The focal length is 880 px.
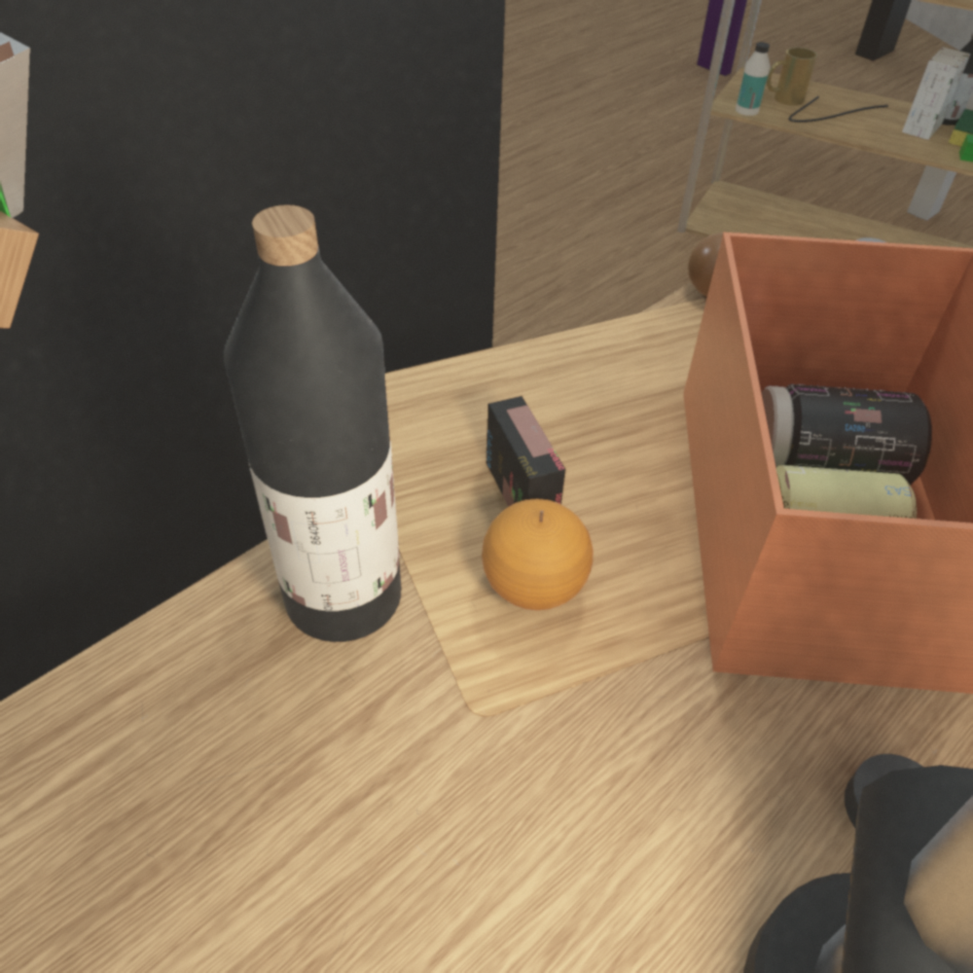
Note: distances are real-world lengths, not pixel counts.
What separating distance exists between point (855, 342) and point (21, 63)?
67.0 centimetres

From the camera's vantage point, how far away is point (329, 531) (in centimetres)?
54.3

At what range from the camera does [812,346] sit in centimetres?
76.9

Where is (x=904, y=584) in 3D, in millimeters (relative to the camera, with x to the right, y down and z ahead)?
(254, 59, 534)

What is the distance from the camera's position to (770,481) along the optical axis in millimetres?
516

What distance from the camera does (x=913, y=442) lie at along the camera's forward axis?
0.686m

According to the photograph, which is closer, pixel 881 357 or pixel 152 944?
pixel 152 944

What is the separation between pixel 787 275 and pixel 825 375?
117 millimetres

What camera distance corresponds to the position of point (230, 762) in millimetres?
569

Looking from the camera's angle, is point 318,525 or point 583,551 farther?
point 583,551

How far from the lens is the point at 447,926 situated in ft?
1.656

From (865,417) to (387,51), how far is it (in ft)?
2.048

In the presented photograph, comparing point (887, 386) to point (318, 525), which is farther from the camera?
point (887, 386)

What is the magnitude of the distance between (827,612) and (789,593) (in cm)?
3.3

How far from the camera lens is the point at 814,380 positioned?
797 millimetres

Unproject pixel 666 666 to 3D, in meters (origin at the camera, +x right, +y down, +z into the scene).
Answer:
(0.129, 0.128, 0.626)

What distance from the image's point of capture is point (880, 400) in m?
0.699
